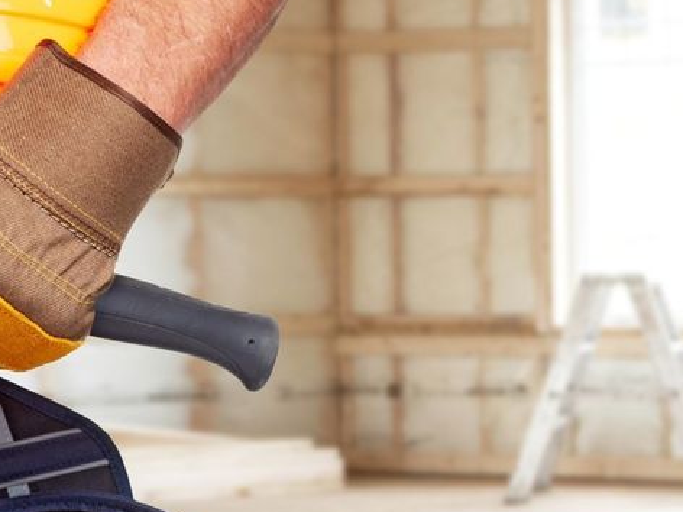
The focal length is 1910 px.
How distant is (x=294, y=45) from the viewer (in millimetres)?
10587

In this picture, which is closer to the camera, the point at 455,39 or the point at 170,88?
the point at 170,88

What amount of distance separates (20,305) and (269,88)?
9.58 metres

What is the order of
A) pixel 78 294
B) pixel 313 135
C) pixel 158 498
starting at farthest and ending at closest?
pixel 313 135 > pixel 158 498 > pixel 78 294

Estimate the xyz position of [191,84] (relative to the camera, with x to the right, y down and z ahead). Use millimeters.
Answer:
(-84, -96, 1071)

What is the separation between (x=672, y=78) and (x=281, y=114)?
2.13 metres

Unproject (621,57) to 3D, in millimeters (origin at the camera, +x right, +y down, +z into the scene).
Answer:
(1494, -1061, 10277)

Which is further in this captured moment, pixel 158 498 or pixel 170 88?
pixel 158 498

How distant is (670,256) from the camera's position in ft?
33.6

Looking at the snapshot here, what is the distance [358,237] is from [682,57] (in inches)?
80.7

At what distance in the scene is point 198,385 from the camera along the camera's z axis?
34.0 feet

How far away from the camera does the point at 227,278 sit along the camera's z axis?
1046 centimetres

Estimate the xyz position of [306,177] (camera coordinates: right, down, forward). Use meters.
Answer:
(-0.20, -0.44, 10.71)

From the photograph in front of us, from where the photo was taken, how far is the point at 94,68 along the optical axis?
1036 millimetres

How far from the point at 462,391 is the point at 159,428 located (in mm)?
1721

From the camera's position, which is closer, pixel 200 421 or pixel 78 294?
pixel 78 294

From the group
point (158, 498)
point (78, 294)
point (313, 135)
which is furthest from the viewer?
point (313, 135)

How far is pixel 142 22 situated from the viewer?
3.48 feet

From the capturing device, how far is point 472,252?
1047 cm

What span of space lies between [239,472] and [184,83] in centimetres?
852

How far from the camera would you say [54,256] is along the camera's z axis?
1.01m

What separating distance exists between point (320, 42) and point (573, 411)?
250 centimetres

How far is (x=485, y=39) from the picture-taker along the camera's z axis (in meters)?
10.3
